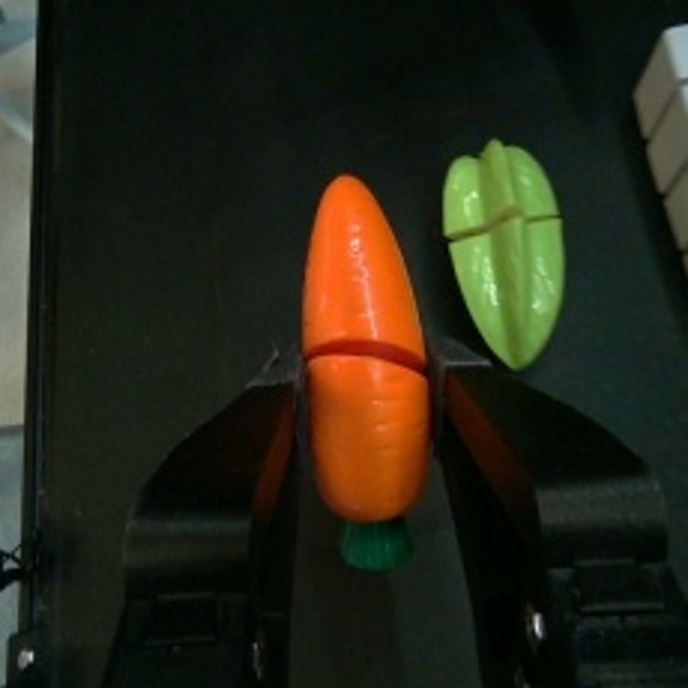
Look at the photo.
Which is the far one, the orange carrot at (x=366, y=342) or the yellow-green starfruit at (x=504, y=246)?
yellow-green starfruit
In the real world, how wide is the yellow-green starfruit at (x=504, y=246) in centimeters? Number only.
5.1
